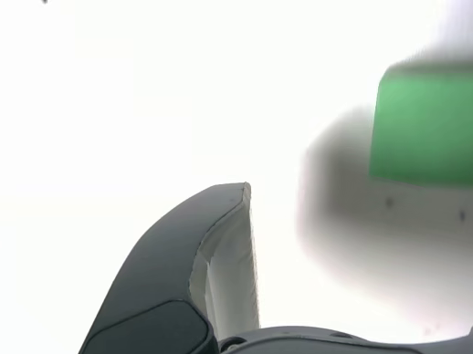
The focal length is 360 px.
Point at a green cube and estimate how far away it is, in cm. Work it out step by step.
Position in the image: (436, 119)
Edge pixels: (431, 185), (443, 73)
Span in pixels = √((443 - 431)² + (185 - 73)²) = 113 px
Actual span ≈ 5.2 cm
Distance = focal length × actual span / span in pixels = 360 × 5.2 / 113 = 16.6 cm
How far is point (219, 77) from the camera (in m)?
0.19
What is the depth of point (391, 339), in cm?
23.2
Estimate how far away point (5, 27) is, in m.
0.23
